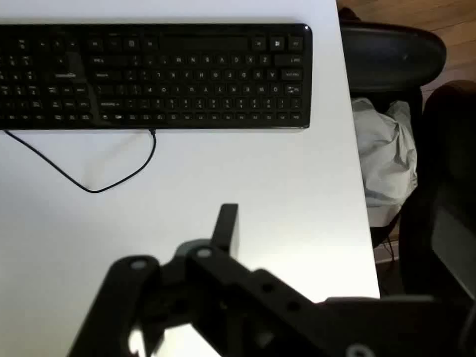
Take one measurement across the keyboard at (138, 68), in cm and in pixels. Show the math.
True size ≈ 13.5 cm
Edge pixels: (138, 24), (139, 128)
Size in the image = √((139 − 138)² + (128 − 24)²) = 104 px
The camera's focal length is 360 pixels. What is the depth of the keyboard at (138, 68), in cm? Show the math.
Distance = focal length × true size / size in the image = 360 × 13.5 / 104 = 46.7 cm
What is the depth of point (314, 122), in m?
0.533
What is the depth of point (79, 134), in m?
0.538
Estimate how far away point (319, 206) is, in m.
0.594
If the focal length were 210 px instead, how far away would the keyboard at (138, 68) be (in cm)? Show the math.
Distance = focal length × true size / size in the image = 210 × 13.5 / 104 = 27.3 cm
